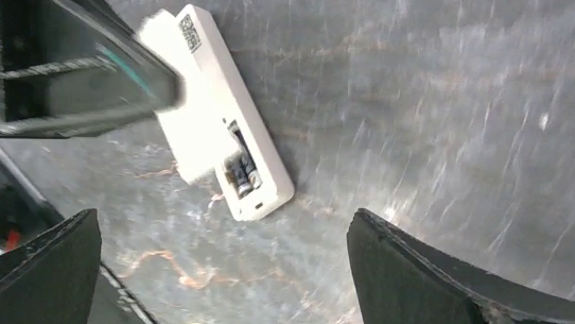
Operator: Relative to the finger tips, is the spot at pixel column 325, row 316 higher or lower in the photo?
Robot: Lower
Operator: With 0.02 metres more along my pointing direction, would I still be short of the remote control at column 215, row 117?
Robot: Yes
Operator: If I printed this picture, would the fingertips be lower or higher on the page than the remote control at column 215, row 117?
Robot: Lower
